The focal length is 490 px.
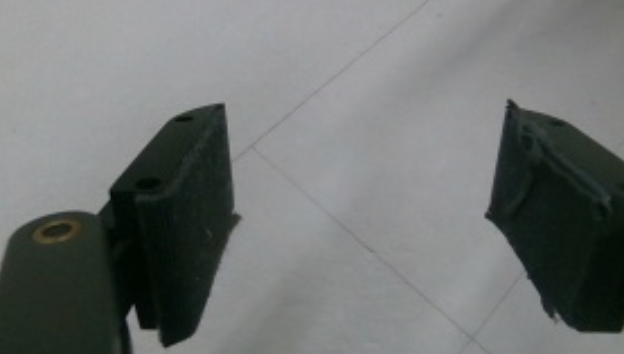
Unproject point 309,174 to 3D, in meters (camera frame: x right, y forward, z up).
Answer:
(-0.001, 0.163, 0.001)

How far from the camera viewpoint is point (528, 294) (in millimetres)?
142

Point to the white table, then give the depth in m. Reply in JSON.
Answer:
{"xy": [79, 21], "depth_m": 0.197}

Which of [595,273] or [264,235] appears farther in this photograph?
[264,235]

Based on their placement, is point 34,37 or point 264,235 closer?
point 264,235

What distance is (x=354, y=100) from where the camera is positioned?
177mm

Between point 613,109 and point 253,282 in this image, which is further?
point 613,109

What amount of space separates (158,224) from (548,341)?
4.57 inches

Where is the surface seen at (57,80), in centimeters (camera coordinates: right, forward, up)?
(-9.3, 18.3, 3.5)

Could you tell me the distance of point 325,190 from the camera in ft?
0.525

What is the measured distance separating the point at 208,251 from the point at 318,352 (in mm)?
58

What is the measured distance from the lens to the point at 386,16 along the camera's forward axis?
196 mm

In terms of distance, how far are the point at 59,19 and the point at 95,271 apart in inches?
6.48

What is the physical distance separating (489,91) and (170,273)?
14.0 cm

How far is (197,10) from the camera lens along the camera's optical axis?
0.654 feet

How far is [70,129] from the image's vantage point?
0.566 feet

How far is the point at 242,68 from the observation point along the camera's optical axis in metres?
0.185

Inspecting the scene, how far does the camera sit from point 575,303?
0.264 feet
